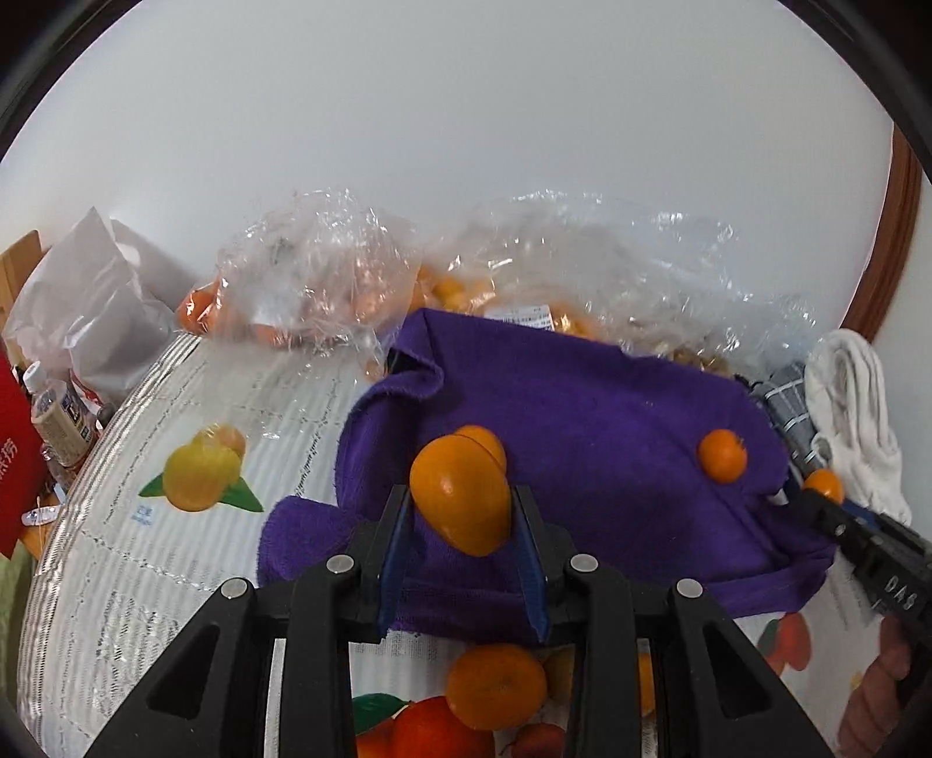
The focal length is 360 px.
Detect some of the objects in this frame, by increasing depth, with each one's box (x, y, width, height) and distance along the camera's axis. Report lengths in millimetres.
purple towel: [258, 310, 576, 331], 236 mm
clear plastic bag: [184, 190, 237, 247], 245 mm
clear plastic bag: [415, 192, 401, 186], 309 mm

